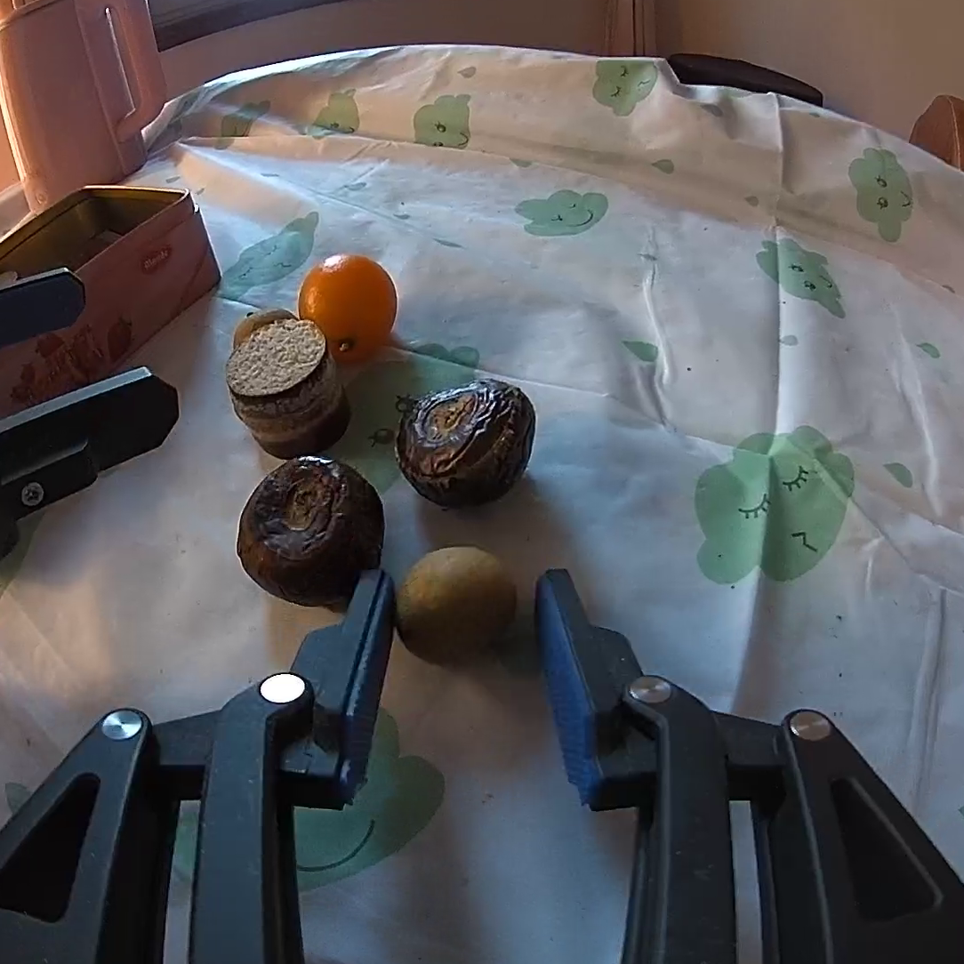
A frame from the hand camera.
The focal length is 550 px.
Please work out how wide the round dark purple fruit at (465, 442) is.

36 millimetres.

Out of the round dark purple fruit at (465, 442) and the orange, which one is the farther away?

The orange.

